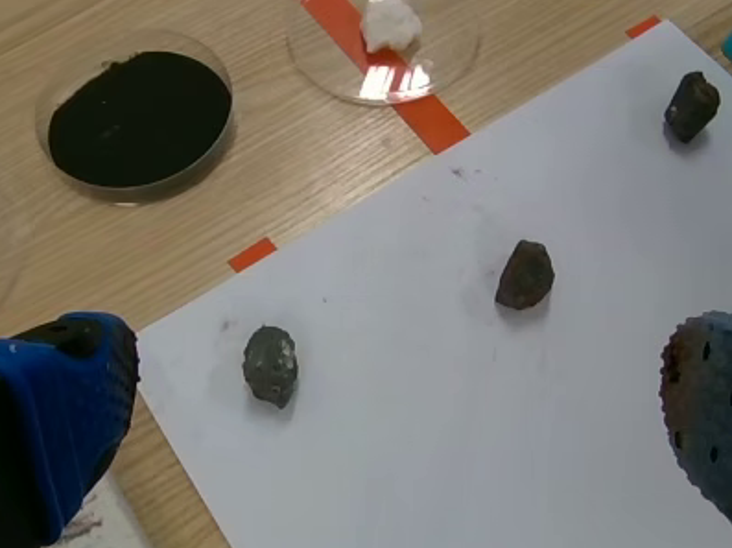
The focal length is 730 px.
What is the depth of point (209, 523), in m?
0.257
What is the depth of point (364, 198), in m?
0.307
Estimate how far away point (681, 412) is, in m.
0.109
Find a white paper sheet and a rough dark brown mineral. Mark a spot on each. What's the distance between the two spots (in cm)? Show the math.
White paper sheet: pixel (474, 539), depth ≈ 25.2 cm
Rough dark brown mineral: pixel (528, 275), depth ≈ 27.1 cm
Offset across the image ≈ 9.7 cm
Depth offset = 27.1 − 25.2 = 1.9 cm
Distance = √(offset across the image² + depth offset²) = √(9.7² + 1.9²) = 9.9 cm
